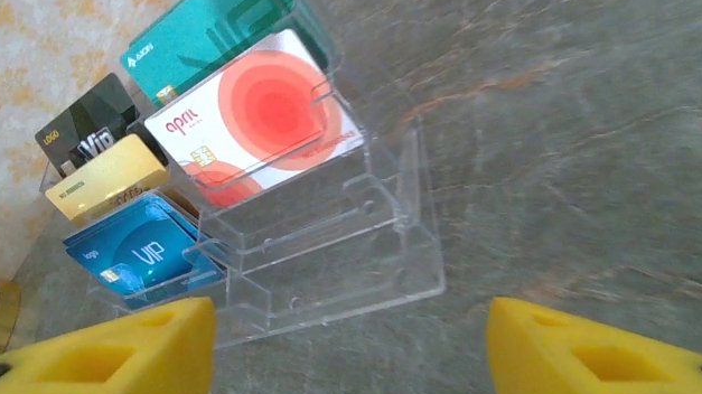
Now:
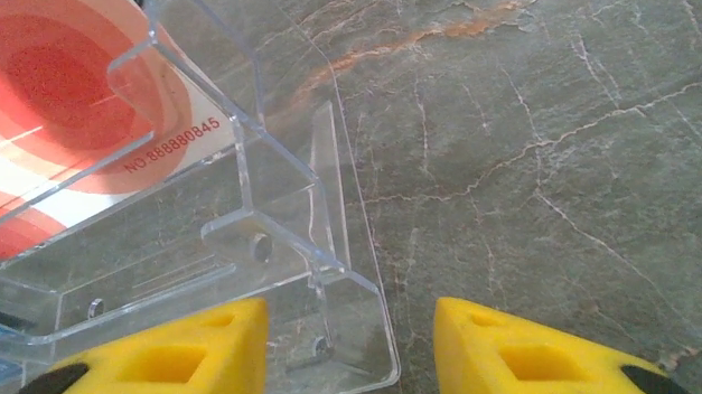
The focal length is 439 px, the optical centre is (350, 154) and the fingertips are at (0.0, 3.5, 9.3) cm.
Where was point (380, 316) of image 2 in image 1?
[435, 253]
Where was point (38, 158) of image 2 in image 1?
[258, 148]
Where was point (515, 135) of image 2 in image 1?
[535, 149]
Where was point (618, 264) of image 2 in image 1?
[588, 222]
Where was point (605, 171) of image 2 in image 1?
[586, 170]
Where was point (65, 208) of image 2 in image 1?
[265, 178]
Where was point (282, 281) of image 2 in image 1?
[379, 224]
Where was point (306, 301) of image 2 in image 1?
[392, 240]
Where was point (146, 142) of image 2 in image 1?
[316, 141]
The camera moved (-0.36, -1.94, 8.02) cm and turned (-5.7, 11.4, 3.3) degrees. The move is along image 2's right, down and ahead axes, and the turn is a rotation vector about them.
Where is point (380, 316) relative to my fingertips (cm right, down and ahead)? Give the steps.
Match in image 1: (435, 253)
Lens distortion: small
With the camera's turn undone = (435, 253) rotated by (5.7, -11.4, -3.3) degrees = (350, 204)
Disparity in y = 204 - 316 = -112 px
Pixels from centre = 204 - 154 = 50 px
Depth = (focal length × move down - pixels from centre × move ahead) / disparity = (439 × (-1.94) - 50 × 8.02) / (-112) = (-851.66 - 401) / (-112) = -1252.66 / (-112) = 11.2 cm
Right of the camera = (x - centre x) × depth / focal length = (380 - 350) × 11.2 / 439 = 0.8 cm
Down from the camera = (y - centre y) × depth / focal length = (316 - 154) × 11.2 / 439 = 4.1 cm
From the fingertips = (right, down, depth) - fingertips = (0.8, 4.1, 11.2) - (0.0, 3.5, 9.3) = (0.8, 0.6, 1.9) cm
Between the fingers? maybe
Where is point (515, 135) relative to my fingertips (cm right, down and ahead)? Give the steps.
Match in image 1: (535, 149)
Lens distortion: small
With the camera's turn undone = (535, 149) rotated by (5.7, -11.4, -3.3) degrees = (438, 99)
Disparity in x = 438 - 515 = -77 px
Pixels from centre = 438 - 350 = 88 px
Depth = (focal length × move right - pixels from centre × move ahead) / disparity = (439 × (-0.36) - 88 × 8.02) / (-77) = (-158.04 - 705.76) / (-77) = -863.8 / (-77) = 11.2 cm
Right of the camera = (x - centre x) × depth / focal length = (515 - 350) × 11.2 / 439 = 4.2 cm
Down from the camera = (y - centre y) × depth / focal length = (135 - 154) × 11.2 / 439 = -0.5 cm
From the fingertips = (right, down, depth) - fingertips = (4.2, -0.5, 11.2) - (0.0, 3.5, 9.3) = (4.2, -4.0, 1.9) cm
Between the fingers? no
